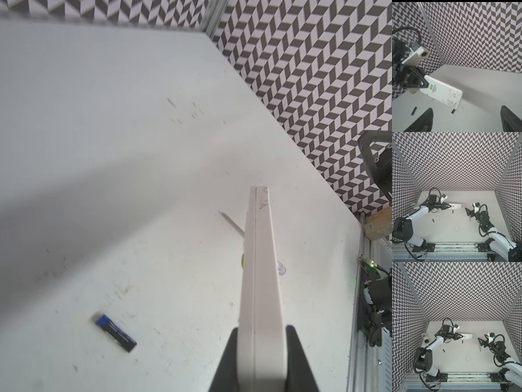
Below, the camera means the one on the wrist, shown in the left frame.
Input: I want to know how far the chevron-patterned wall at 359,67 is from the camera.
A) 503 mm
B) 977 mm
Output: A
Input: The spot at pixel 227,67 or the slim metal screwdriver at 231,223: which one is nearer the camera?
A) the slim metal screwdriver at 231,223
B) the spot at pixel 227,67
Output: A
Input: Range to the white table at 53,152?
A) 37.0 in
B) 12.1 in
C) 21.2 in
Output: B
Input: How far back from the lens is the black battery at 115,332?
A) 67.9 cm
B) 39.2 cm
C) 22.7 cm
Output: C
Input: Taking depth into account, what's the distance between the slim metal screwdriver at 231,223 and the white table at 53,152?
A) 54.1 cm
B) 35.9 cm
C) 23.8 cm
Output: C
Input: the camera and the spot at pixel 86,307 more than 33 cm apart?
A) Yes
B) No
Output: B
